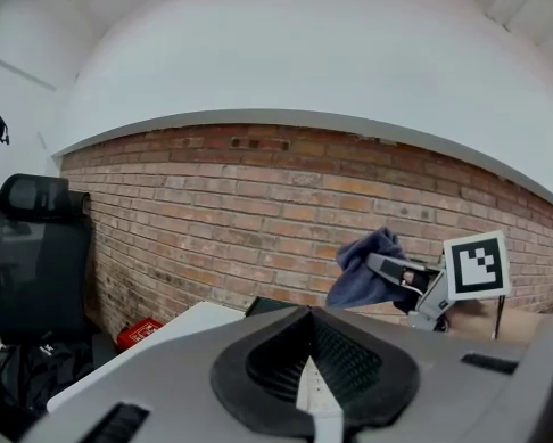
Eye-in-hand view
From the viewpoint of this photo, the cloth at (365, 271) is 24 centimetres away.
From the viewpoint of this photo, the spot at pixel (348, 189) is 54 centimetres away.
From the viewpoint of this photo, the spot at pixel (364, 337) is 6 centimetres away.
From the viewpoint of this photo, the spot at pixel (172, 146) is 72 centimetres away.
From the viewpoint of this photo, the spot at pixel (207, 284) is 67 centimetres away.
